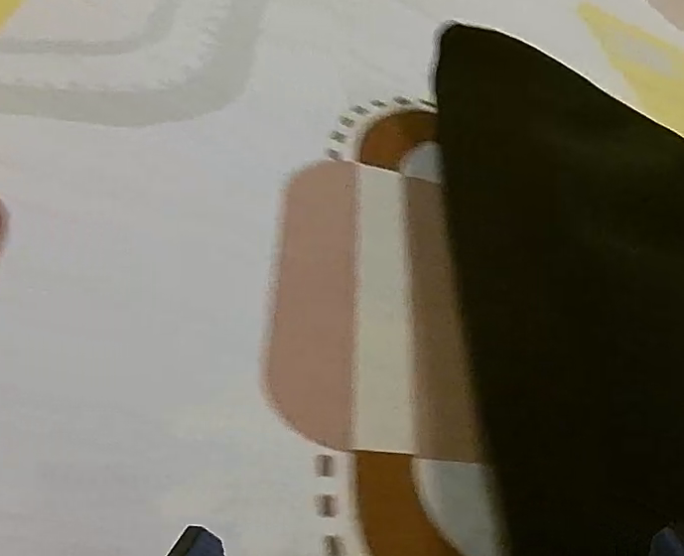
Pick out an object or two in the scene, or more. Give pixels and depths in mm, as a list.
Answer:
- patterned bed sheet (56, 323): 161 mm

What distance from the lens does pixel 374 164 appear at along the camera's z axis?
0.789 feet

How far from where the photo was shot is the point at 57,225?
181mm

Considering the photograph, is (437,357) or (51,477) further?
(437,357)

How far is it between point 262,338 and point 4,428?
0.079 meters

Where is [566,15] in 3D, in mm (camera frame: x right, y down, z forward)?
(172, -221, 440)

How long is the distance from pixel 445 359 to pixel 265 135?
0.112 metres

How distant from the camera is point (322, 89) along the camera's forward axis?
0.861 feet

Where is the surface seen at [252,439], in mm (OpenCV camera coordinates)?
(-24, 42, 157)

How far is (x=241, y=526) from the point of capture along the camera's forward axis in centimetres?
14.2

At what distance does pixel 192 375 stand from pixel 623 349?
135 millimetres

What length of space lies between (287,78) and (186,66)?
0.148ft

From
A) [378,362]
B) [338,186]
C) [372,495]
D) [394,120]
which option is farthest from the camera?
[394,120]

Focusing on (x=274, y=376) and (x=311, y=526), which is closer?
(x=311, y=526)

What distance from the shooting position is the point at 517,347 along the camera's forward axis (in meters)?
0.186

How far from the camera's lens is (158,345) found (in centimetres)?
16.6

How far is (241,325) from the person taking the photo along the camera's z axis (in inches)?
7.00

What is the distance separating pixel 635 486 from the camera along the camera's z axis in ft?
0.515
